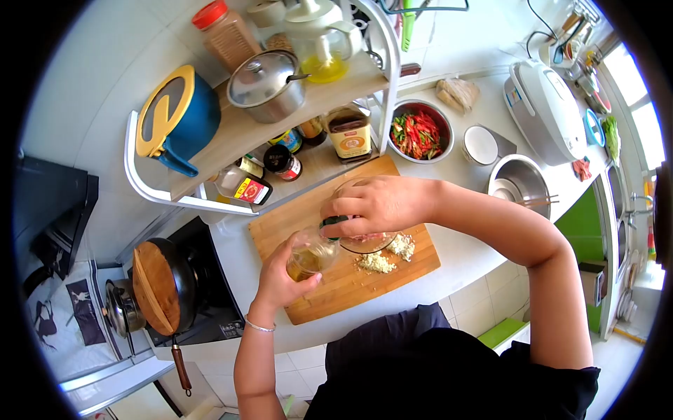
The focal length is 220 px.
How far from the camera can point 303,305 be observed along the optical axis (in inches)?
21.06

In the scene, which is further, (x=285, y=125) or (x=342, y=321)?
(x=342, y=321)

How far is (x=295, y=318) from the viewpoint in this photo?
0.54 metres

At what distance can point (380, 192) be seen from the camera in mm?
246

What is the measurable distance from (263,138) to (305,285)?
22.8cm

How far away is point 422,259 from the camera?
20.08 inches

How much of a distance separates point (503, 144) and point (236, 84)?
27.42 inches

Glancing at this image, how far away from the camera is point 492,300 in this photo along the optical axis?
118.0cm

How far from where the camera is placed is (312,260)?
31.7 cm

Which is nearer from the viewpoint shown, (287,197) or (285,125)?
(285,125)

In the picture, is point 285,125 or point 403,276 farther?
point 403,276

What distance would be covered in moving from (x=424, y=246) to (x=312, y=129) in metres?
0.39

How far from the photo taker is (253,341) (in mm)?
296

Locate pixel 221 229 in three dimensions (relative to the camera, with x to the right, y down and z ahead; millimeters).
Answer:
(-317, 36, 497)

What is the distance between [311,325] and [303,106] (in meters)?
0.53

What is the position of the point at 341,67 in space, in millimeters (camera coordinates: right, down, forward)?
(-2, -200, 242)

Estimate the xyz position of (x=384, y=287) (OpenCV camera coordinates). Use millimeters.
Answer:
(104, 182, 517)

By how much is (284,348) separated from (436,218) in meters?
0.57

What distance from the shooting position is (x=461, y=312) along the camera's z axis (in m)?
1.18

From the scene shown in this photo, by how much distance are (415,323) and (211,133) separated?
50.0cm

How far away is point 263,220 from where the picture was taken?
55.7 centimetres
